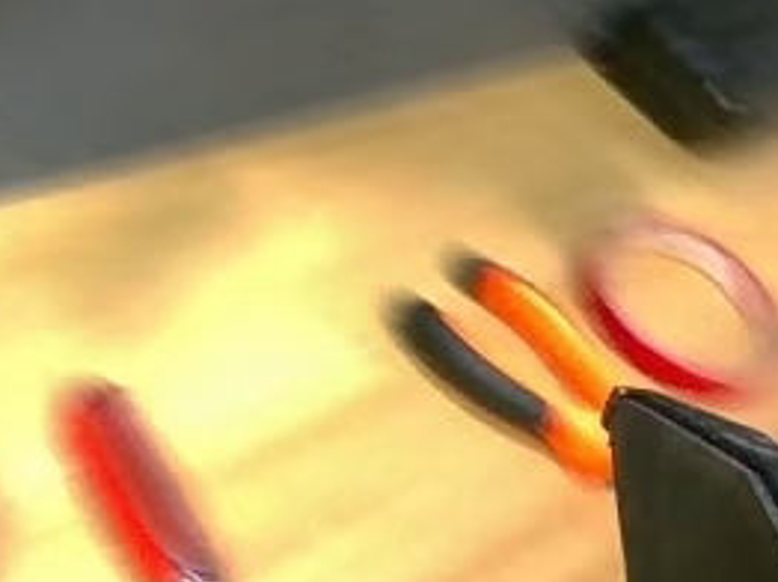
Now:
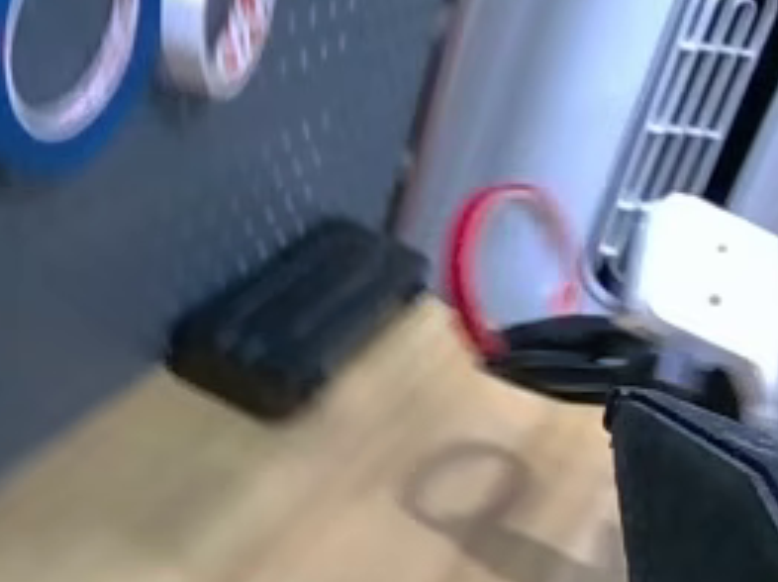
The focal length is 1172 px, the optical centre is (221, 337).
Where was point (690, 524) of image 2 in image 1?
on the gripper
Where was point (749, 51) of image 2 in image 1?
out of view
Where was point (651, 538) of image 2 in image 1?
on the gripper
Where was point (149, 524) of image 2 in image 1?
[538, 195]
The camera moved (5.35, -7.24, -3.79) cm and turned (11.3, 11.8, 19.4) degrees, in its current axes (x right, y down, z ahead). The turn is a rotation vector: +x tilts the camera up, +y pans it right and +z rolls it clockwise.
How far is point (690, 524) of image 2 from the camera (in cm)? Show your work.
Same point in image 1: it moves with the camera, so can't triangulate
Depth by eye: about 10.3 cm
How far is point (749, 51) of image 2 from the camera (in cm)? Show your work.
Same point in image 1: out of view, so can't triangulate
Depth by eye: about 105.4 cm
